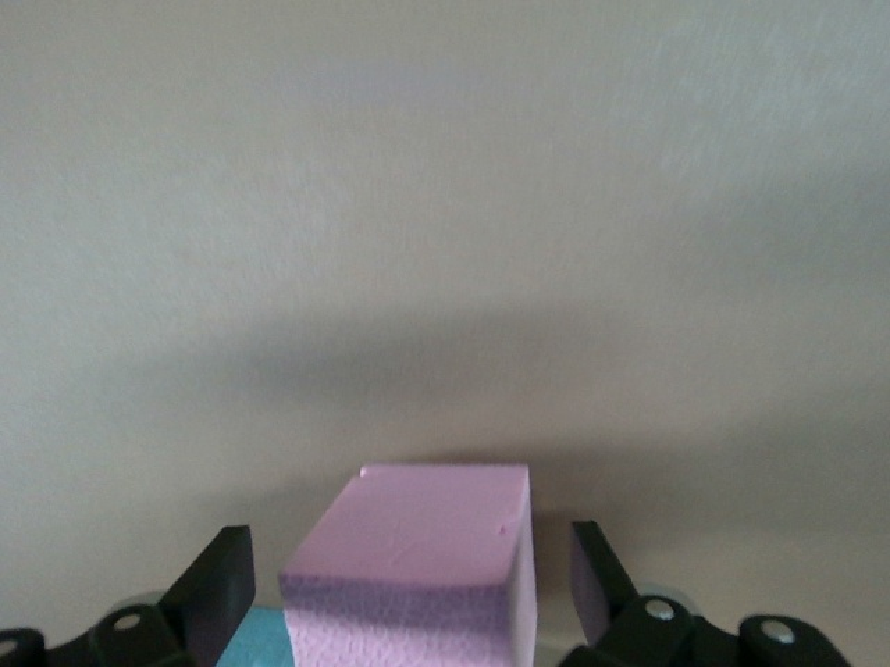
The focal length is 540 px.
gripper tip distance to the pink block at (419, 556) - 2.5 centimetres
